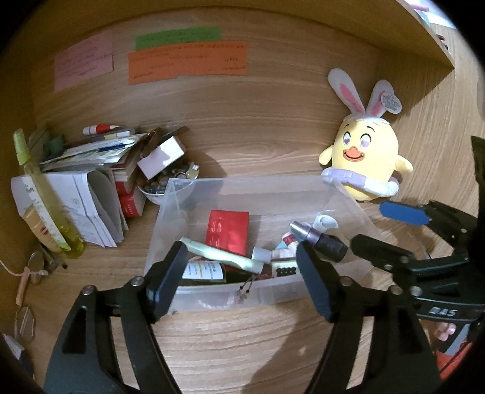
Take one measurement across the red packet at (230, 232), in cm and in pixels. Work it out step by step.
True size ≈ 5.4 cm
Edges: (207, 230), (247, 234)
Size in the image = √((247 − 207)² + (234 − 230)²) = 40 px
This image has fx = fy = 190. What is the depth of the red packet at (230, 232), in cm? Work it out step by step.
Distance = focal length × true size ÷ size in the image = 190 × 5.4 ÷ 40 = 25.6 cm
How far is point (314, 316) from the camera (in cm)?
17.4
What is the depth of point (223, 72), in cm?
26.8
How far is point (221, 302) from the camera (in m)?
0.160
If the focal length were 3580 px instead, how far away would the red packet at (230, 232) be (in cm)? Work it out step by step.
Distance = focal length × true size ÷ size in the image = 3580 × 5.4 ÷ 40 = 483.3 cm
